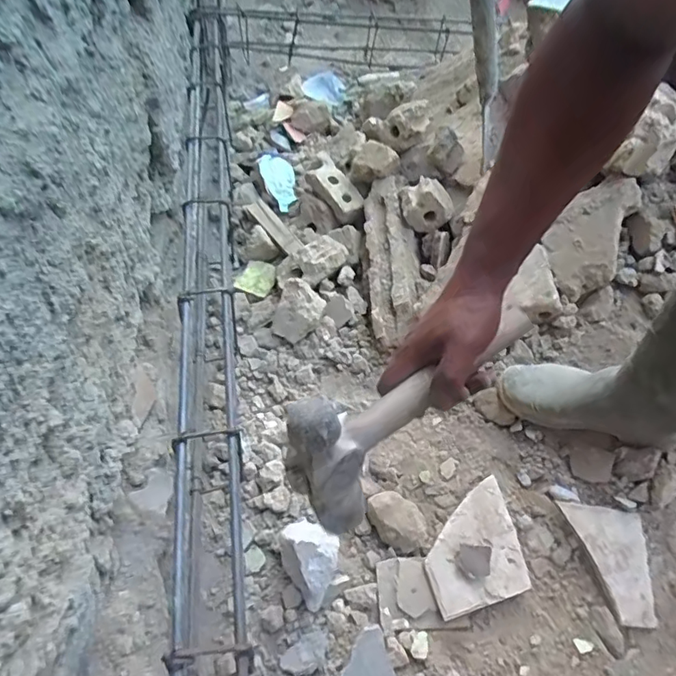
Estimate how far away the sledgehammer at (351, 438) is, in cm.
48.1
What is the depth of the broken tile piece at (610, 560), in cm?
70.7
